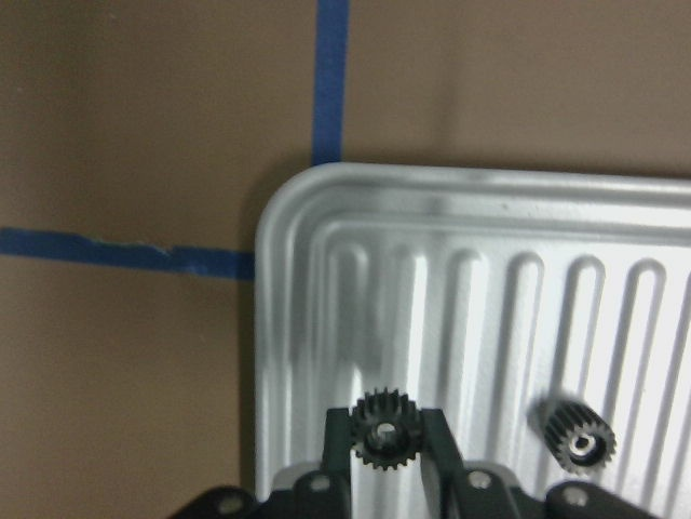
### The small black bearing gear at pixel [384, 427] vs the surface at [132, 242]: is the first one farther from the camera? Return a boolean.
False

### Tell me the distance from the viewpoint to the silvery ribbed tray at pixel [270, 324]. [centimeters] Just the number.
17

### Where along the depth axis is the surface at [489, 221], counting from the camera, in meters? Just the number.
0.16

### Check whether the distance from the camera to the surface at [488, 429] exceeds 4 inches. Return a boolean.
True

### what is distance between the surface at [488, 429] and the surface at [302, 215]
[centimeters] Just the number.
10

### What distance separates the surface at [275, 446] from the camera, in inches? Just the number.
7

